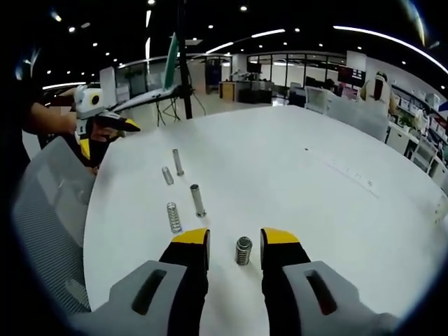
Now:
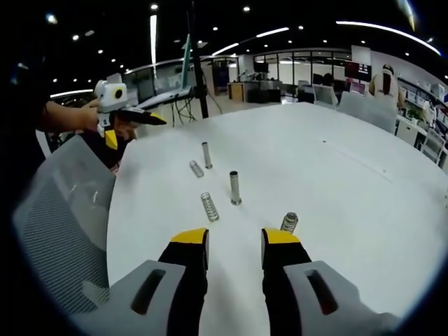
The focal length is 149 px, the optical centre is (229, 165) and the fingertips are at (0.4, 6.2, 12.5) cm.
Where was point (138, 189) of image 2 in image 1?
[113, 193]
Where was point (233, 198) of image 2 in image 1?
[197, 210]
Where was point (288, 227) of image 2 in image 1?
[241, 251]
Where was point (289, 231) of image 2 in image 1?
[245, 254]
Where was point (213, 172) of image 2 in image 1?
[183, 180]
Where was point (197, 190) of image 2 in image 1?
[165, 198]
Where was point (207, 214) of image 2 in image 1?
[170, 226]
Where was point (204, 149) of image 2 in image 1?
[174, 156]
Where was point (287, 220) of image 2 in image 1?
[239, 245]
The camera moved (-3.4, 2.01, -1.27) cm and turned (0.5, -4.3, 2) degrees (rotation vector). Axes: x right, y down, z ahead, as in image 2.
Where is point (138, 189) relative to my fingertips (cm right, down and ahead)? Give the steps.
Same point in image 1: (113, 193)
Lens distortion: too large to triangulate
Estimated depth ≈ 27.8 cm
Right of the camera ≈ -19.8 cm
Down from the camera ≈ 5.3 cm
From the fingertips = (right, down, depth) - fingertips = (-19.8, 5.3, 27.8) - (0.4, 6.2, 12.5) = (-20.2, -0.9, 15.3) cm
Would the fingertips close on that exact spot? no
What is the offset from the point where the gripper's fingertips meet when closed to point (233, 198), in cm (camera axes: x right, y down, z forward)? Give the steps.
Same point in image 1: (197, 210)
Lens distortion: small
Corrected for the turn = (197, 210) rotated by (-0.5, 4.3, -2) degrees = (210, 212)
Shift in x = 210 - 233 = -23 px
Pixels from centre = 210 - 229 = -19 px
Depth = (focal length * move right - pixels from centre * move ahead) / shift = (149 * (-3.4) - (-19) * (-1.27)) / (-23) = (-506.6 - 24.13) / (-23) = -530.73 / (-23) = 23.1 cm
Right of the camera ≈ 0.6 cm
Down from the camera ≈ 5.3 cm
From the fingertips = (right, down, depth) - fingertips = (0.6, 5.3, 23.1) - (0.4, 6.2, 12.5) = (0.2, -0.9, 10.6) cm
Would the fingertips close on that exact spot? no
